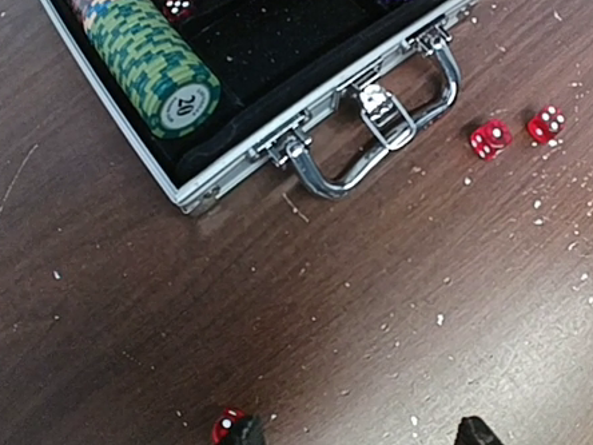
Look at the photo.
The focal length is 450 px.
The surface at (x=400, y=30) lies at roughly 21 centimetres from the camera.
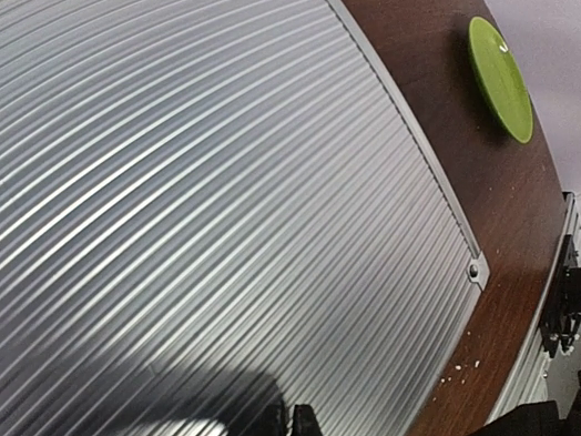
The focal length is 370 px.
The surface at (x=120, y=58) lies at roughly 9 centimetres from the camera.
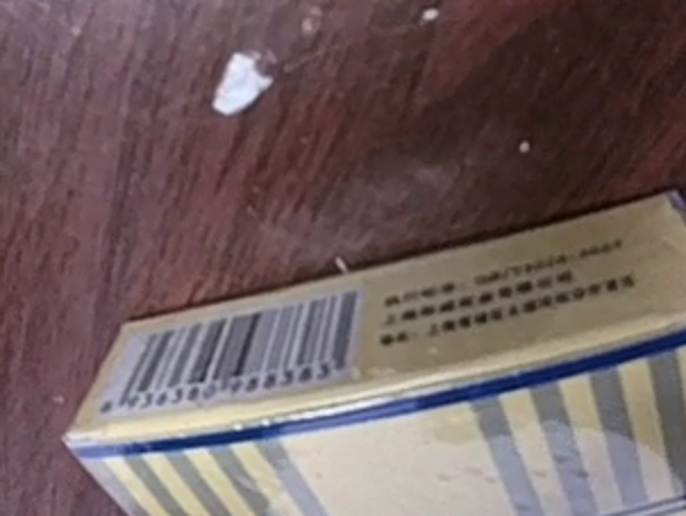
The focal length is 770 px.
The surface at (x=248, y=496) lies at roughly 8 centimetres from the camera.
